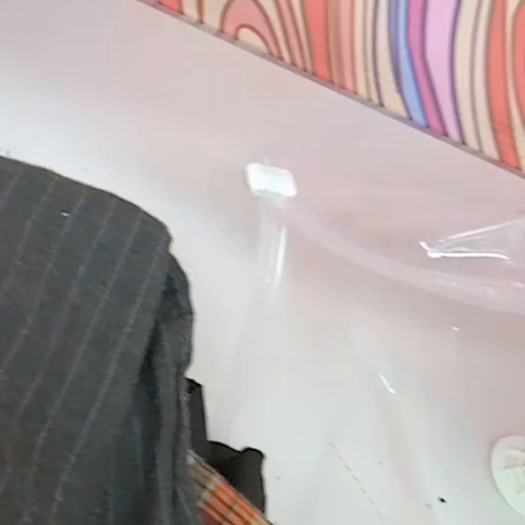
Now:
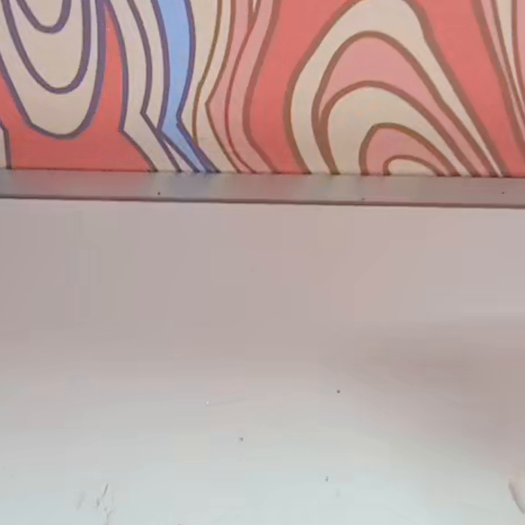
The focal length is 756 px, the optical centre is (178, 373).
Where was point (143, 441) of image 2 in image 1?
[18, 94]
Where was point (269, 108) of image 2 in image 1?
out of view
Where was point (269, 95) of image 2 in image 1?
out of view
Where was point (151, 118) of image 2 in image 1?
out of view
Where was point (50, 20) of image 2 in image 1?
out of view
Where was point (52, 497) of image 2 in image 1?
out of view
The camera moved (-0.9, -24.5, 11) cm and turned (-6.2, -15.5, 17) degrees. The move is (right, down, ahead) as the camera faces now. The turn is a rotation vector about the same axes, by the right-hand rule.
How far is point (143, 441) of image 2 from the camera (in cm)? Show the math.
Match in image 1: (18, 94)
Lens distortion: small, but non-square pixels can throw off triangulation
Depth by eye ≈ 39.6 cm
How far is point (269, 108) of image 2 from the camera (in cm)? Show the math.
Match in image 1: out of view, so can't triangulate
Depth by eye ≈ 44.7 cm
